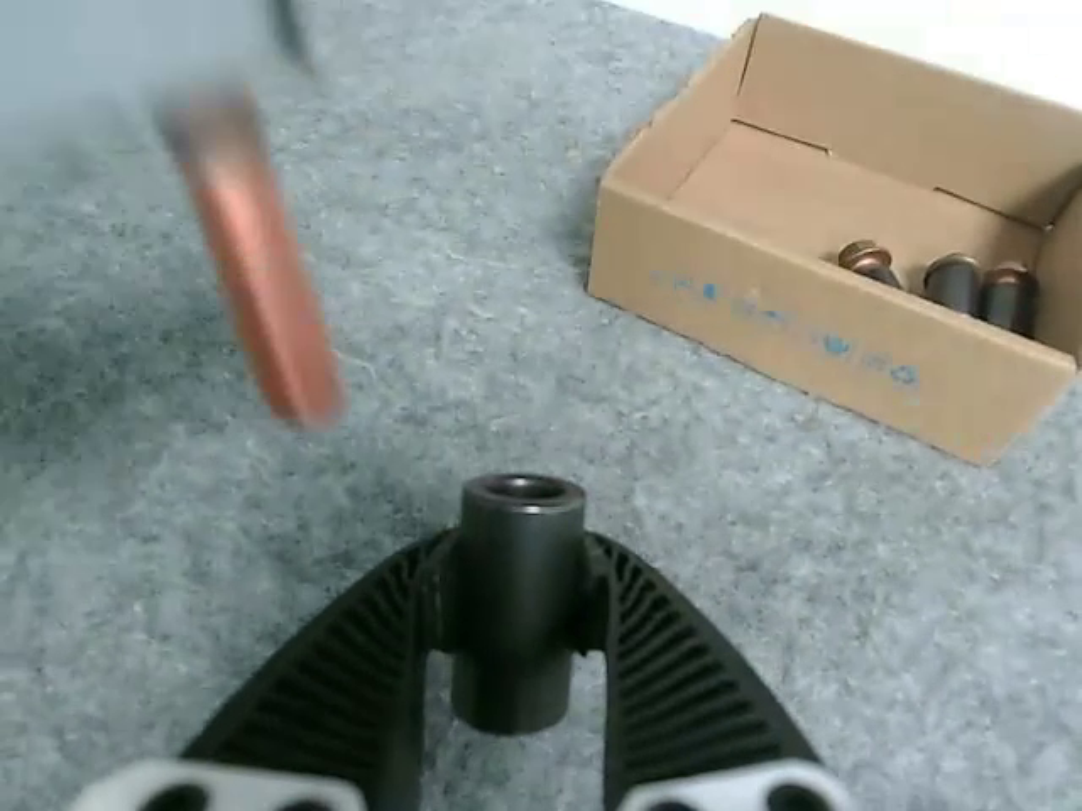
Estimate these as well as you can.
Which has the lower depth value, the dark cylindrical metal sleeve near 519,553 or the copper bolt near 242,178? the copper bolt
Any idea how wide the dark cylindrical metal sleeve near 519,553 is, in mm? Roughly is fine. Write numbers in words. eighteen millimetres
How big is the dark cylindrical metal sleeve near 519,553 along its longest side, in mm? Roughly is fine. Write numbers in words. forty millimetres
